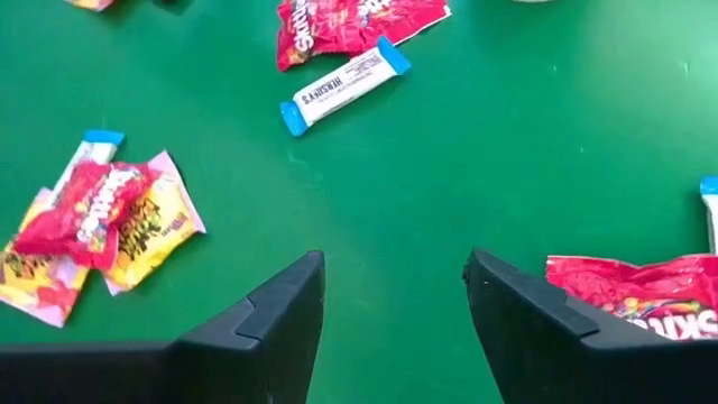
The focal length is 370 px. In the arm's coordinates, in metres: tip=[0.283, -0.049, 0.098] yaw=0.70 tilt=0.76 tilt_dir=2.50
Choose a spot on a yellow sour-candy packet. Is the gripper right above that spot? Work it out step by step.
Yellow sour-candy packet: pixel (163, 222)
Where the gripper would land: (424, 305)
Offset right in the image ~ -0.168 m
Offset up in the image ~ 0.054 m
Image right, in the arm's axes = (cos(yaw), sin(yaw)) = (cos(0.70), sin(0.70)) = (0.765, 0.644)
Image up, in the arm's axes = (-sin(yaw), cos(yaw)) = (-0.644, 0.765)
Move = offset right * image right + offset up * image up = -0.168 * (0.765, 0.644) + 0.054 * (-0.644, 0.765) = (-0.163, -0.067) m
Target = tip + move = (0.283, -0.049) + (-0.163, -0.067) = (0.120, -0.116) m
Length of the move = sqrt((-0.163)**2 + (-0.067)**2) = 0.176 m
Lined up (within 0.02 m)? 0.176 >= 0.02, so no
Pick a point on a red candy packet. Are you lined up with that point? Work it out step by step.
Red candy packet: pixel (662, 295)
Where the gripper would land: (424, 305)
Offset right in the image ~ 0.116 m
Offset up in the image ~ 0.001 m
Image right, in the arm's axes = (cos(yaw), sin(yaw)) = (cos(0.70), sin(0.70)) = (0.765, 0.644)
Image up, in the arm's axes = (-sin(yaw), cos(yaw)) = (-0.644, 0.765)
Move = offset right * image right + offset up * image up = 0.116 * (0.765, 0.644) + 0.001 * (-0.644, 0.765) = (0.088, 0.075) m
Target = tip + move = (0.283, -0.049) + (0.088, 0.075) = (0.371, 0.026) m
Length of the move = sqrt(0.088**2 + 0.075**2) = 0.116 m
Lined up (within 0.02 m)? 0.116 >= 0.02, so no
